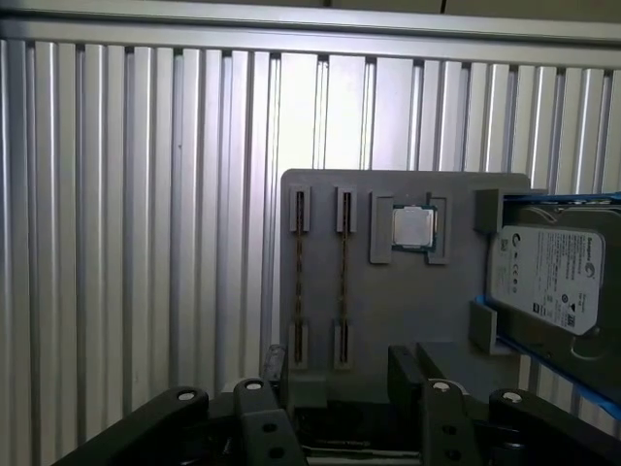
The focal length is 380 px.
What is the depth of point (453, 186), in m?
0.311
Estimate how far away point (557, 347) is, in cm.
22.8
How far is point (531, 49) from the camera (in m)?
0.312
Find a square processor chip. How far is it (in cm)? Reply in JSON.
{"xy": [412, 228], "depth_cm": 30.6}
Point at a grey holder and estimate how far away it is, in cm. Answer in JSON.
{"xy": [408, 311], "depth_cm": 31.9}
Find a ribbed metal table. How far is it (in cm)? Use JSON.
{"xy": [147, 244], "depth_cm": 32.2}
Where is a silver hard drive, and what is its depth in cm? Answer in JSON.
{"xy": [553, 282], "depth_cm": 23.2}
